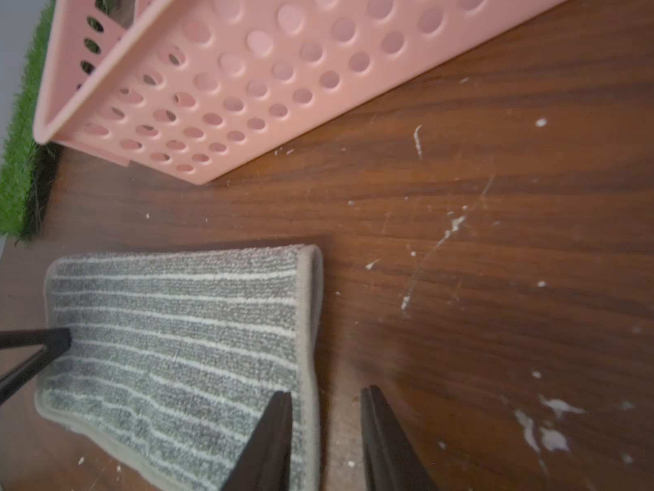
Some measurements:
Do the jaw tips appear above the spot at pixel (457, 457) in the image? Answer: Yes
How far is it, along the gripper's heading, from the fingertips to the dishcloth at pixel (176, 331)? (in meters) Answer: 0.068 m
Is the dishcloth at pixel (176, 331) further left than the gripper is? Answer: Yes
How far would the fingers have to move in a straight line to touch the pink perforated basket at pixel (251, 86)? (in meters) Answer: 0.125 m
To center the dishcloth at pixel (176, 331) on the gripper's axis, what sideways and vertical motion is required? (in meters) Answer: Left 0.086 m, down 0.033 m
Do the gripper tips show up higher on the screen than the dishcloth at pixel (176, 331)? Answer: No
